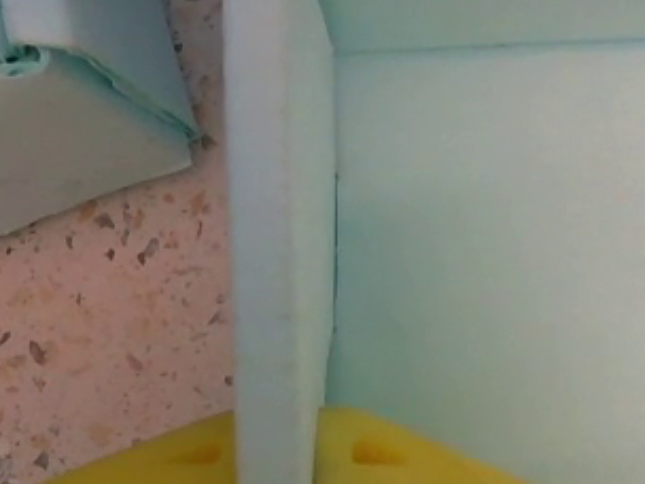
Compute the depth of pixel (11, 372) in camera coordinates. Use a full sentence. Pixel (11, 372) sits 120 millimeters from the camera.
Length of the straight line joining pixel (128, 58) and pixel (520, 334)? Use a full sentence. The straight-line distance between pixel (128, 58) and pixel (520, 334) is 57 millimeters.
How far does pixel (520, 334) lie from the point of view of this shot? Use a full sentence. The photo places pixel (520, 334) at a depth of 103 millimeters.
Pixel (189, 357) is how far from the camera? Use a full sentence. The camera's distance to pixel (189, 357) comes out to 115 millimeters.
How far is pixel (128, 58) from me, looking through this camera? Use a full sentence. Pixel (128, 58) sits 89 millimeters from the camera.
I'd like the distance from the camera to pixel (325, 143). Use a full sentence. The photo places pixel (325, 143) at a depth of 96 millimeters.
What's the depth of pixel (143, 47) in this frame? Use a full sentence. The depth of pixel (143, 47) is 99 millimeters.
Is distance camera to pixel (96, 381) smaller than 300 millimeters? True or false? true
